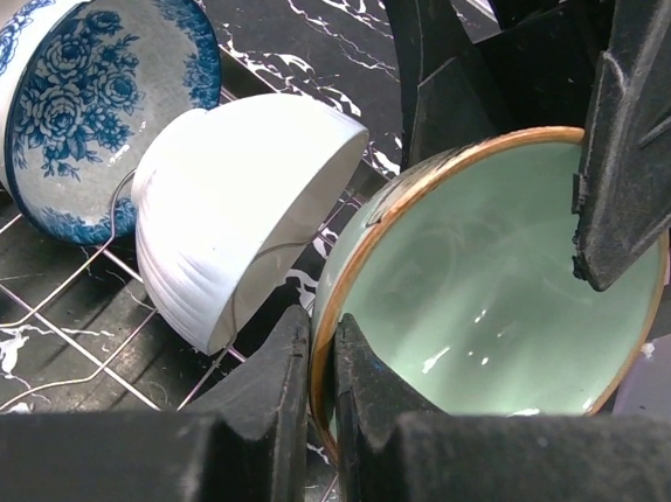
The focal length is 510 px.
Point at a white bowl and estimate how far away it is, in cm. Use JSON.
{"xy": [248, 166], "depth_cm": 17.2}
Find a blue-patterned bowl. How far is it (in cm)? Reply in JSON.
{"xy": [104, 55], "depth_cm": 24.0}
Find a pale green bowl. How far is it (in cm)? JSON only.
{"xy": [496, 333], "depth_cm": 17.5}
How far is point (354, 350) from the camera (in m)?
0.107
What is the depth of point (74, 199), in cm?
24.2
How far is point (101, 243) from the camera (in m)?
0.241
